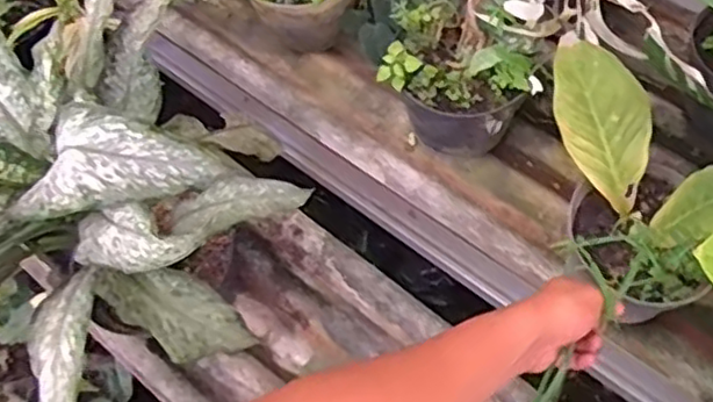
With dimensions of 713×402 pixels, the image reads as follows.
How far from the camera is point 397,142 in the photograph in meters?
0.972

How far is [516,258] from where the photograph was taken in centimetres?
89.7

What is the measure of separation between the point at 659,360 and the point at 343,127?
1.577 ft

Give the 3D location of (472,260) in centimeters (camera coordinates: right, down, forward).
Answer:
(19.3, 9.5, 122.8)

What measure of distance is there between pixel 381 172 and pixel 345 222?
614 mm

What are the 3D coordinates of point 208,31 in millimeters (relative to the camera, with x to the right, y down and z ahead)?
(-219, -255, 1105)

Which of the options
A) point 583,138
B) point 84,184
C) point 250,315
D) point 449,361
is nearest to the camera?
point 449,361

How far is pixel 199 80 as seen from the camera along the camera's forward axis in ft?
5.313

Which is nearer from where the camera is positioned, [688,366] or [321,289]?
[688,366]

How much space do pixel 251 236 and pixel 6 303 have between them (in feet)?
1.604

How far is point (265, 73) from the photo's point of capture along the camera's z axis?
107.2 centimetres

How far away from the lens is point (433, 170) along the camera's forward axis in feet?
3.116

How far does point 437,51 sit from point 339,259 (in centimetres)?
43.9

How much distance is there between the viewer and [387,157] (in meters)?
0.935

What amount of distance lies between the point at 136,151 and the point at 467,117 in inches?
14.13

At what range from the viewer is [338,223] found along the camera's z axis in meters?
1.549

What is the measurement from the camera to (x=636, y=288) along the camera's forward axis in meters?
0.742

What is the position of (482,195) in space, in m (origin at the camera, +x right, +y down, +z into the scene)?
(0.165, -0.008, 0.953)

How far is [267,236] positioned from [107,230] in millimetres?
595

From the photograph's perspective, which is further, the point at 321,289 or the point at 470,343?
the point at 321,289

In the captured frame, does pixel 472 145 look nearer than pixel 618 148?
No

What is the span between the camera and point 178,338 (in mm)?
784

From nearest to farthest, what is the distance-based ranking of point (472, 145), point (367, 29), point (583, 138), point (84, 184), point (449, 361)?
point (449, 361) → point (84, 184) → point (583, 138) → point (472, 145) → point (367, 29)
